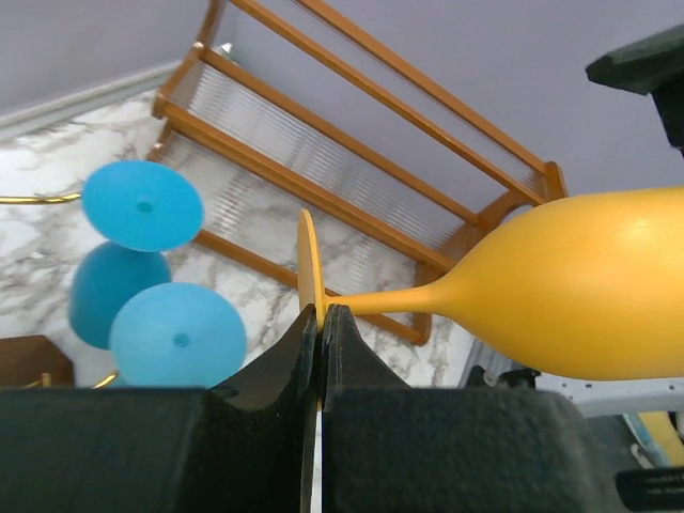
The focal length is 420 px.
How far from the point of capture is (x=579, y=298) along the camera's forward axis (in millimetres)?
149

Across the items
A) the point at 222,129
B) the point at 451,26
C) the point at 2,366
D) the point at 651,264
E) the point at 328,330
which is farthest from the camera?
the point at 222,129

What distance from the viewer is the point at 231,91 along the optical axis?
2.508 ft

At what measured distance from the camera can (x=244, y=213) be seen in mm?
648

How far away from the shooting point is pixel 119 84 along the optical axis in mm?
639

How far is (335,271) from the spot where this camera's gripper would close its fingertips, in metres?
0.539

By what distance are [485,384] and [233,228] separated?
492 millimetres

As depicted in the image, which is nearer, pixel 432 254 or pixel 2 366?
pixel 2 366

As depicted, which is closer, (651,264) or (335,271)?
(651,264)

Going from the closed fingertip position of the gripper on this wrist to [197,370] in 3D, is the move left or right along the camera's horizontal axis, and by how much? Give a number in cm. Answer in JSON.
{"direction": "left", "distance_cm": 7.7}

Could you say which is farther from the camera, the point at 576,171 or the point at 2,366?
the point at 576,171

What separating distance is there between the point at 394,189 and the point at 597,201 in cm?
64.6

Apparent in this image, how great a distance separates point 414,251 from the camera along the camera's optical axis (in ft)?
1.939

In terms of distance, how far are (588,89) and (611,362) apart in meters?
0.581

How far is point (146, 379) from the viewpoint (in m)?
0.219

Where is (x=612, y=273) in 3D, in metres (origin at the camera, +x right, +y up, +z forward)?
(0.094, -0.004, 0.147)

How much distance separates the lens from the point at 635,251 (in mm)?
147

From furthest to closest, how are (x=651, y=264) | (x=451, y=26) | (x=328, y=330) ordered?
(x=451, y=26), (x=651, y=264), (x=328, y=330)

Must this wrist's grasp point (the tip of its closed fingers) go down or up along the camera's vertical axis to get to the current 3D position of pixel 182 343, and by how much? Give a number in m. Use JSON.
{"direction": "down", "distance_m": 0.028}

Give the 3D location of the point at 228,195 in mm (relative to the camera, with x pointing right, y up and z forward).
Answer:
(-182, 104, 647)

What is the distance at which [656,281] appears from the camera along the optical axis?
14.4 centimetres

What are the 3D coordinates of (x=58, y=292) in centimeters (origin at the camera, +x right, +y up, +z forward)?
(-32.0, -3.4, 46.2)

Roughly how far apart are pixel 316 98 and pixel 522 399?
879 millimetres

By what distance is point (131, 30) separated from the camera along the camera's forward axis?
605mm

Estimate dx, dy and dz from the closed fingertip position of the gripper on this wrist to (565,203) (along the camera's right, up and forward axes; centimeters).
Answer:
(9.7, 4.2, 2.1)

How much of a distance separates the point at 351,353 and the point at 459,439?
0.067 metres

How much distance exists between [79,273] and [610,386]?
0.594 m
